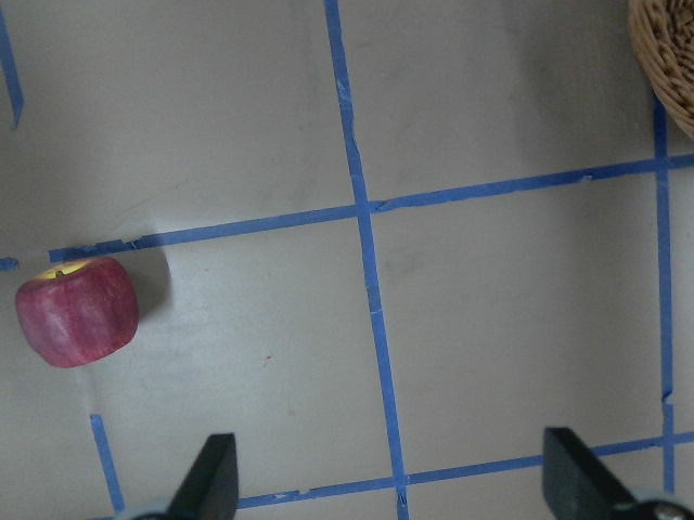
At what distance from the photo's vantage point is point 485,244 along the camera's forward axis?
0.401 m

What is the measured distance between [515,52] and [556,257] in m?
0.161

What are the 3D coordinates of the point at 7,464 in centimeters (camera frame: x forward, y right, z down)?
(43.1, -29.5, 17.6)

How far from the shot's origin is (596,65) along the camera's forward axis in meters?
0.376

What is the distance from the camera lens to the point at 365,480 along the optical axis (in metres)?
0.440

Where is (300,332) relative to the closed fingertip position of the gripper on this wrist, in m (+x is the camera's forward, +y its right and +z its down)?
(0.252, -0.051, 0.001)

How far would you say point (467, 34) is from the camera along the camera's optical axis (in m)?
0.370

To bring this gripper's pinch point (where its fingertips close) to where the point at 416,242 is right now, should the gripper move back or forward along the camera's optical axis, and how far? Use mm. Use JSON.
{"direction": "forward", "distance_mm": 240}

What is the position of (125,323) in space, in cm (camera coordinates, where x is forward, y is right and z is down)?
(36.3, -16.1, 4.6)

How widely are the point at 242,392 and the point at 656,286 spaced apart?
35.2 cm

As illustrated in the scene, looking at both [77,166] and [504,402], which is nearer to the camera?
[77,166]

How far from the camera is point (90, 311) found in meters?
0.343

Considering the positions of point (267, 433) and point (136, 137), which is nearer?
point (136, 137)

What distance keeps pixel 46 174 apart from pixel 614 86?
0.437 meters

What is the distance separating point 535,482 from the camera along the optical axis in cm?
44.4

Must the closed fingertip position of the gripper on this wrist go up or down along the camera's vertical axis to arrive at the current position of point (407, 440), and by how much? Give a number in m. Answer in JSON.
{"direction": "down", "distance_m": 0.097}

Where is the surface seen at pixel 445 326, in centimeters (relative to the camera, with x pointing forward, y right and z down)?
(41.4, 7.9, 5.5)

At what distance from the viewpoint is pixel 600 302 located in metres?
0.413

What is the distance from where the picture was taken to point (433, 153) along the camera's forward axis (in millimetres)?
386

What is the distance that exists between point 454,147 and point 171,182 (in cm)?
21.8

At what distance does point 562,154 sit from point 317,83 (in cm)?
19.5

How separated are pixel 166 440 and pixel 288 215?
22.1 cm

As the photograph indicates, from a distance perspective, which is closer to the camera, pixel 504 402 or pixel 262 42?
pixel 262 42

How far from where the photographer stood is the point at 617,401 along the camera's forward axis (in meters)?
0.431

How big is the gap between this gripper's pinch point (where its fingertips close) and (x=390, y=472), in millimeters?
308
